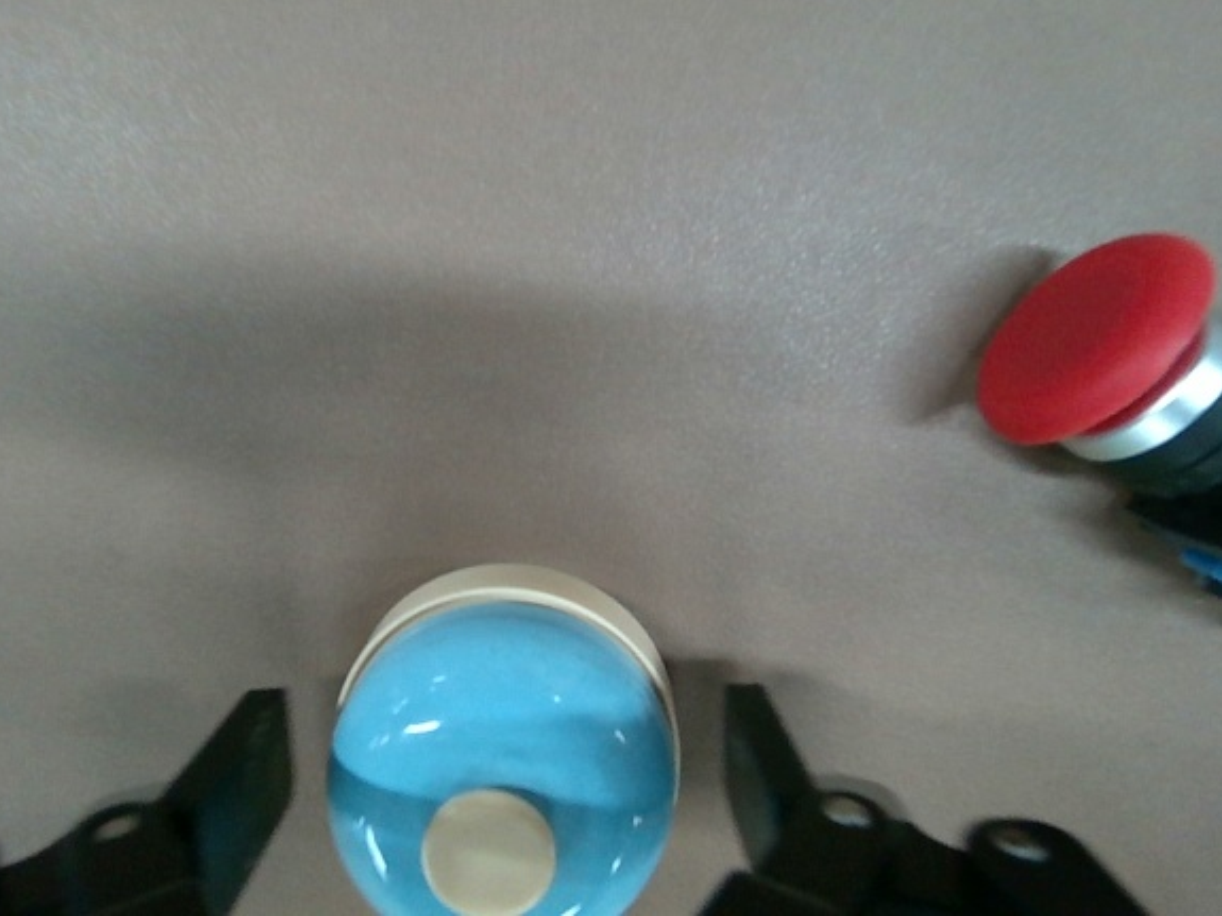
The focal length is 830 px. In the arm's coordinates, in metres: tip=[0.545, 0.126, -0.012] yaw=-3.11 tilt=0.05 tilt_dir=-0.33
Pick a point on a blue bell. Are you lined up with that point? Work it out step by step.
Blue bell: pixel (506, 753)
Spot straight below the gripper: (505, 708)
Error right in the image ≈ 0.004 m
Error up in the image ≈ 0.011 m (measured in the arm's xy plane; from this camera angle, the point appears below the landing spot)
Image right, in the arm's axes = (cos(yaw), sin(yaw)) = (cos(-3.11), sin(-3.11)) = (-1.000, -0.032)
Image up, in the arm's axes = (-sin(yaw), cos(yaw)) = (0.032, -1.000)
Move = error right * image right + error up * image up = 0.004 * (-1.000, -0.032) + 0.011 * (0.032, -1.000) = (-0.004, -0.011) m
Goal = tip + move = (0.545, 0.126) + (-0.004, -0.011) = (0.541, 0.115) m
Distance to move = sqrt((-0.004)^2 + (-0.011)^2) = 0.012 m
Lined up (within 0.02 m)? 0.012 < 0.02, so yes
